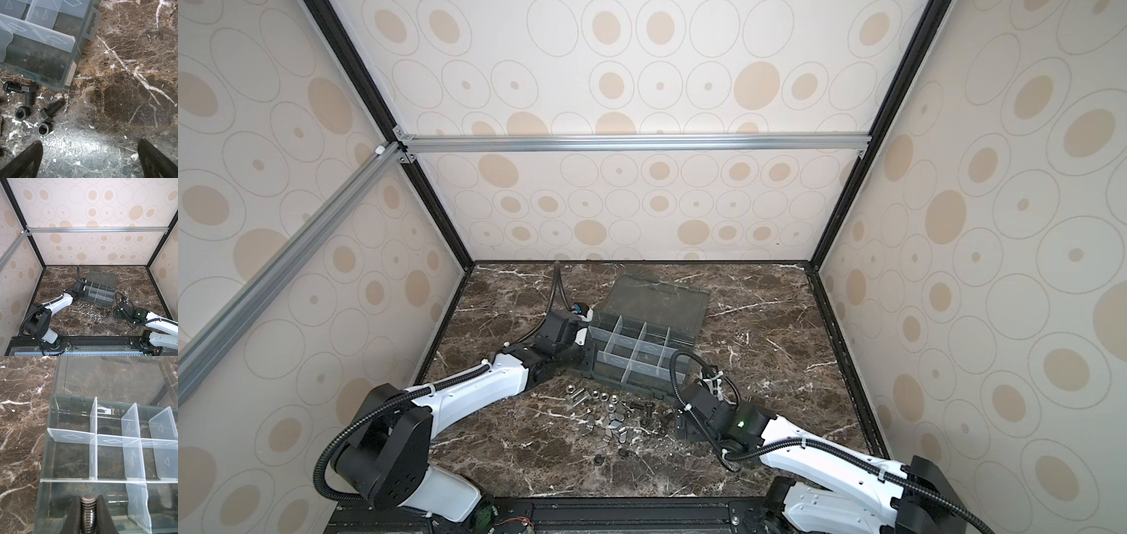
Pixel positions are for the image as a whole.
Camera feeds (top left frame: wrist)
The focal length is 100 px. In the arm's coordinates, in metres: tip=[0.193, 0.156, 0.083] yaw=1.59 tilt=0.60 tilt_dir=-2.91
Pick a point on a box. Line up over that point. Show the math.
Box: at (71, 67)
Spot straight below the gripper: (96, 125)
Error right in the picture ≈ -0.030 m
Error up in the picture ≈ 0.083 m
Picture right, in the arm's axes = (cos(yaw), sin(yaw)) = (cos(1.59), sin(1.59)) = (-0.019, 1.000)
Picture up, in the arm's axes = (-sin(yaw), cos(yaw)) = (-1.000, -0.019)
Move = error right · picture right + error up · picture up = -0.030 · (-0.019, 1.000) + 0.083 · (-1.000, -0.019) = (-0.082, -0.032) m
Goal = tip + move = (0.193, 0.156) + (-0.082, -0.032) = (0.111, 0.124) m
Distance to move = √((-0.082)² + (-0.032)²) = 0.088 m
Lined up before the move (within 0.02 m)? 0.088 ≥ 0.02, so no
